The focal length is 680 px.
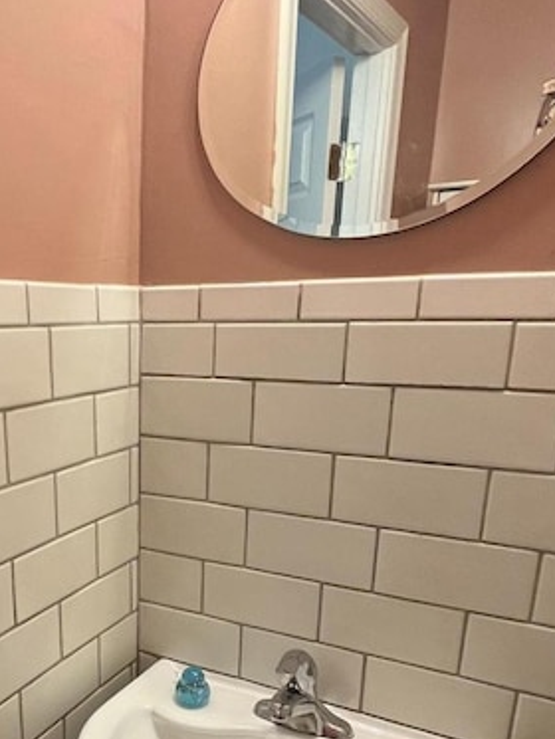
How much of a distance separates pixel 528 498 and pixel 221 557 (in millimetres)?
442

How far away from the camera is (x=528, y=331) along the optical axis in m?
0.92

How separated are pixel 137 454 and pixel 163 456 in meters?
0.05

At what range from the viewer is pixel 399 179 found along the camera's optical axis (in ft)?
3.25

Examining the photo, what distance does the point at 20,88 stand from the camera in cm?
85

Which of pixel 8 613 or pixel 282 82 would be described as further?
pixel 282 82

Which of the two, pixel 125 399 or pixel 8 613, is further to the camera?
pixel 125 399

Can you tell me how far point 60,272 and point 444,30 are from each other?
0.55m

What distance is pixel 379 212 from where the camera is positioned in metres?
0.99

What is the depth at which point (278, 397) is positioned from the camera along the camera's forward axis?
103 cm

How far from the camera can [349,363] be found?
989 millimetres

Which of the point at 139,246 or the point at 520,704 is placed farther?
the point at 139,246

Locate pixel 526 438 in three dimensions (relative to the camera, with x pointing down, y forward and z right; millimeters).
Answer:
(99, 917, 293)

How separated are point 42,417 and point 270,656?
0.52 metres

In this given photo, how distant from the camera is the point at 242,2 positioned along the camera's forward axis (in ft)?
3.46

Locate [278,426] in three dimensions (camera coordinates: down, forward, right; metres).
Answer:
(0.09, 1.03, 0.00)

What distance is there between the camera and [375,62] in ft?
3.39

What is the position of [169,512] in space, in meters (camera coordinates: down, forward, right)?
(0.24, 1.10, -0.18)

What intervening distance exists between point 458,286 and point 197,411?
15.6 inches

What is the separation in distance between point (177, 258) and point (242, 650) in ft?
2.05

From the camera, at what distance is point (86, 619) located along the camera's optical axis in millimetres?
981
